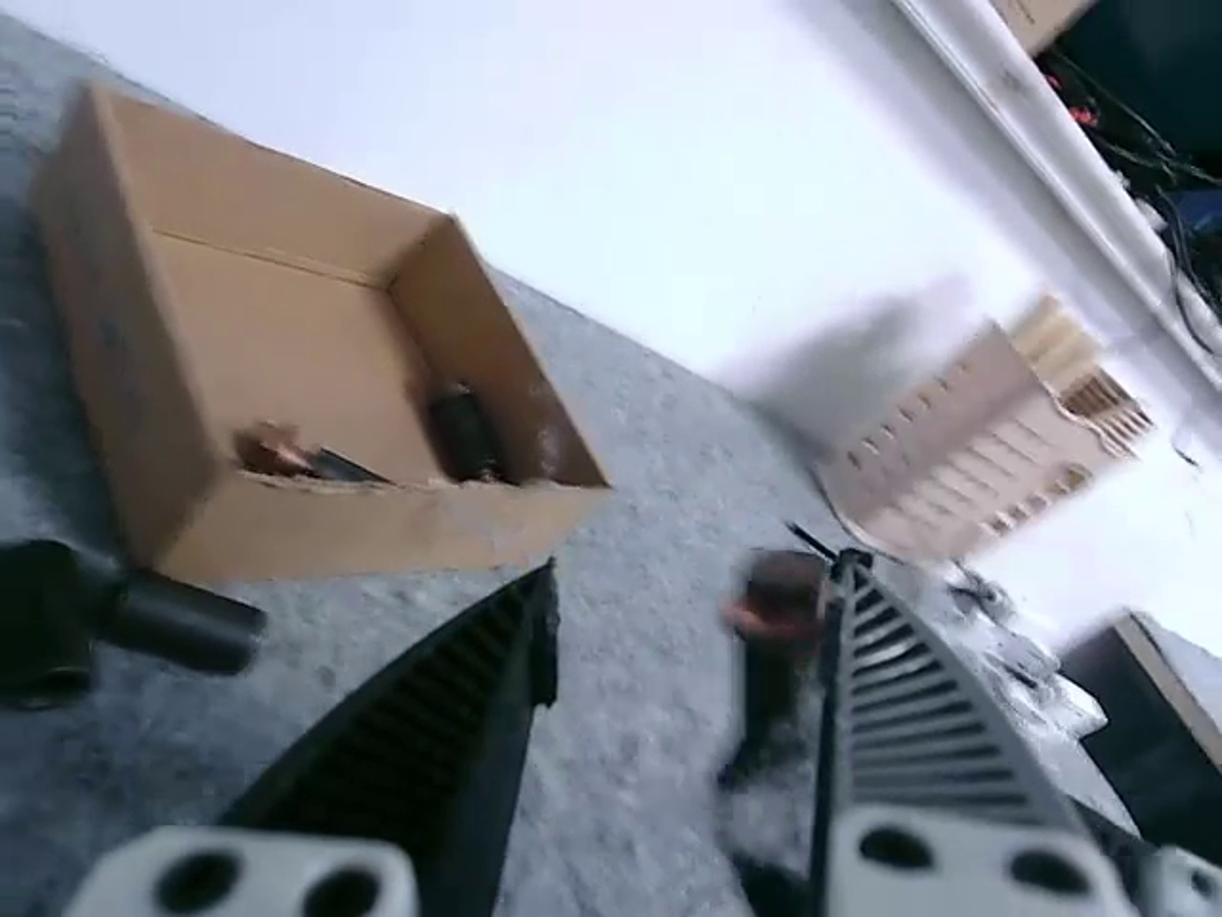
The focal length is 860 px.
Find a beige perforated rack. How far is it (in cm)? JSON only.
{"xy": [999, 438], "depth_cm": 53.7}
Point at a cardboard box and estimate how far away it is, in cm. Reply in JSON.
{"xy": [239, 285], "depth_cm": 32.2}
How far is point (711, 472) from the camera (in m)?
0.489
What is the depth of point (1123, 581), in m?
0.995
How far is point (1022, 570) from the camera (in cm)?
90.8
